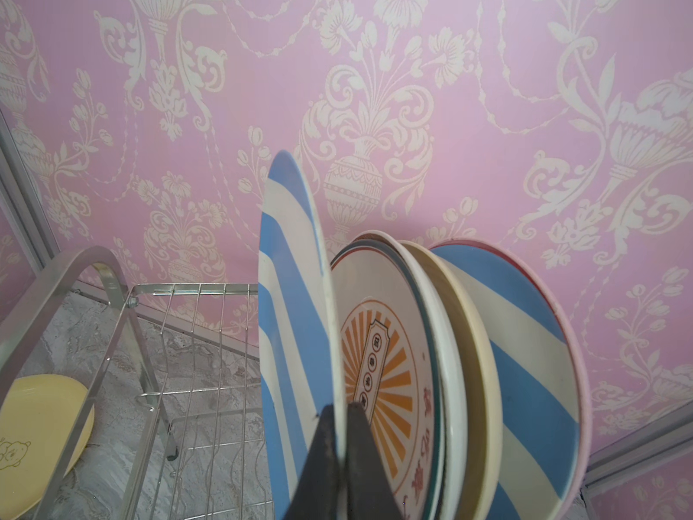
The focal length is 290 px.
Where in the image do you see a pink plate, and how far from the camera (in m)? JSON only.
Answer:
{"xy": [578, 374], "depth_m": 0.157}

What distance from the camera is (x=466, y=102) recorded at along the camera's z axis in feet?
1.04

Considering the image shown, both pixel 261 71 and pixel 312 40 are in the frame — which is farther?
pixel 261 71

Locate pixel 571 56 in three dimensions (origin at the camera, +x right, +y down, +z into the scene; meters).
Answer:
(0.214, -0.182, 0.279)

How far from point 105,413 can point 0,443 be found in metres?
0.12

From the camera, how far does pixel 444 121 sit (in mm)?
332

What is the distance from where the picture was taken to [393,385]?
0.19 metres

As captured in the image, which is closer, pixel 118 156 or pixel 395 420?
pixel 395 420

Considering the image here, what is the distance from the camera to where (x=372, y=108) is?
341 millimetres

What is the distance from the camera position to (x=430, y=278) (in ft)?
0.58

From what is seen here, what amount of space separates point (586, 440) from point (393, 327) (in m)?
0.11

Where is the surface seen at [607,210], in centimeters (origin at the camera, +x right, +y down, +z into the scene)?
(30.4, -5.4, 34.5)

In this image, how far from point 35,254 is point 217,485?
58.7 cm

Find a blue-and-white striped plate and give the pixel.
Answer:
(286, 315)

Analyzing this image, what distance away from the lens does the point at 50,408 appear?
0.45 meters

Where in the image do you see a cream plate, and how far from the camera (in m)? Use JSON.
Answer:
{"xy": [475, 360], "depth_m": 0.147}

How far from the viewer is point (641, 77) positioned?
0.28 m

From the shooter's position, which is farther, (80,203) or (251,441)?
(80,203)

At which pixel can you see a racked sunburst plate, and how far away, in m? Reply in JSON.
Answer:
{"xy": [381, 360], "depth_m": 0.208}

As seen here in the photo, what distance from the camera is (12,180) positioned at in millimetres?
506

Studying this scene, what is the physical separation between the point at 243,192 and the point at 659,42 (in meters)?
0.48
